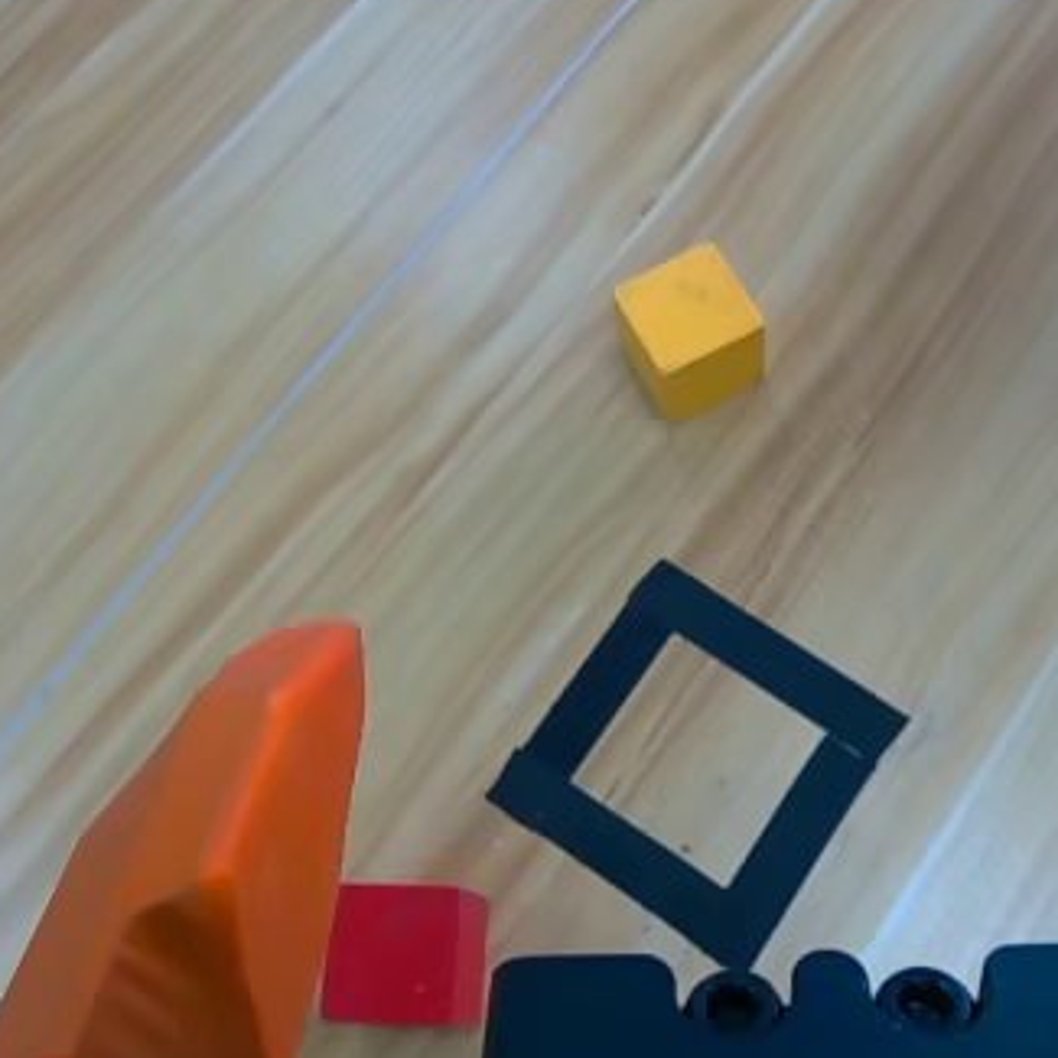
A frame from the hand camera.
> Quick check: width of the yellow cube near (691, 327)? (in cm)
4.7
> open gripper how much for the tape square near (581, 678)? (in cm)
10.1
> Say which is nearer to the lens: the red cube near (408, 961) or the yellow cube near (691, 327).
red cube
